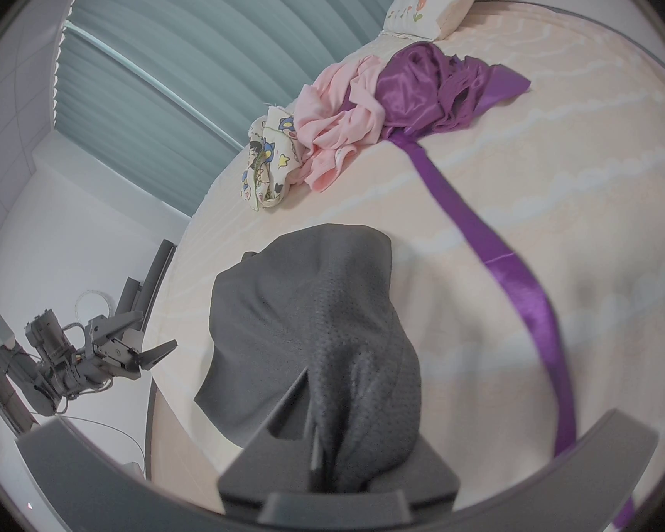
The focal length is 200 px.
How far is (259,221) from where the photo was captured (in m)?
0.347

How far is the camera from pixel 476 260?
0.106m

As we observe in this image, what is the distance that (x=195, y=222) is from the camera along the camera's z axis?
1054 millimetres

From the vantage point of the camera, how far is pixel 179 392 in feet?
0.987

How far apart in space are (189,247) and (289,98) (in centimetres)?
124.8

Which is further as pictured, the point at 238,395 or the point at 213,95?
the point at 213,95

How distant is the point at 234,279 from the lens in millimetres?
233

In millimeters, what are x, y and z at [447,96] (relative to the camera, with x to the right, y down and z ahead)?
(106, -154, 131)

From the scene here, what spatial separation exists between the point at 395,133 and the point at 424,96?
0.054 meters

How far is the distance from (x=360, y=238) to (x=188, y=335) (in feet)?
1.479

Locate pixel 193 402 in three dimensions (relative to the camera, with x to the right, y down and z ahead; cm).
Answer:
(-22.7, 22.5, 24.9)

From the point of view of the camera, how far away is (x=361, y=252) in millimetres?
126

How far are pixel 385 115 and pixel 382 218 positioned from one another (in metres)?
0.135

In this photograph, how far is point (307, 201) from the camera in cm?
26.5

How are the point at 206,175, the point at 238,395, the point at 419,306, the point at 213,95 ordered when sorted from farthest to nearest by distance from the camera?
the point at 206,175
the point at 213,95
the point at 238,395
the point at 419,306

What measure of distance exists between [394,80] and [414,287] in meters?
0.223

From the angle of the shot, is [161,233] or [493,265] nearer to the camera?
[493,265]

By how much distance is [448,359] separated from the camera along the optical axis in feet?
0.314

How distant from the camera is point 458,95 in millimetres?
129

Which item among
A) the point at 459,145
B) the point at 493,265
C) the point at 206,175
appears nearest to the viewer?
the point at 493,265

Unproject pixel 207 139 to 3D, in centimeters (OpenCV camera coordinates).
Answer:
(-113.2, -113.4, 142.3)

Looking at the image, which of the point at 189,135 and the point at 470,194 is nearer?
the point at 470,194

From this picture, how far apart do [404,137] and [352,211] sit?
10.5cm
